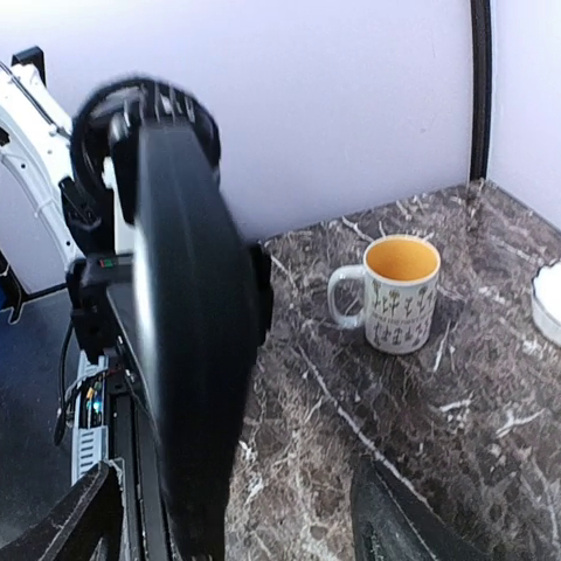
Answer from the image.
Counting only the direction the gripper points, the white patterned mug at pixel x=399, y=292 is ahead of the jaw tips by twenty-nine centimetres.
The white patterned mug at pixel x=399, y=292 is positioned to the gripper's right.
